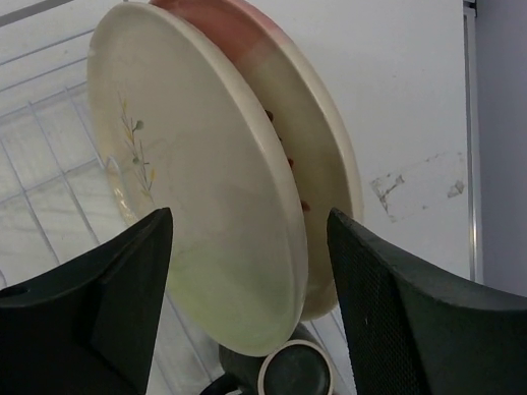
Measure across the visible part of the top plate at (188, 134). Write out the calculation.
Physical span ≈ 18.9 cm
Edge pixels: (119, 4), (279, 344)
Span in pixels = √((279 − 119)² + (344 − 4)²) = 376 px
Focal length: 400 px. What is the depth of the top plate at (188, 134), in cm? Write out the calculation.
Depth = focal length × physical span ÷ span in pixels = 400 × 18.9 ÷ 376 = 20.1 cm
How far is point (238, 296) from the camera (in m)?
0.224
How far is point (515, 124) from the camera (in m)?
0.414
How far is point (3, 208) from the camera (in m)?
0.313
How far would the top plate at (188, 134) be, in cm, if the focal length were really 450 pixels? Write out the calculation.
Depth = focal length × physical span ÷ span in pixels = 450 × 18.9 ÷ 376 = 22.6 cm
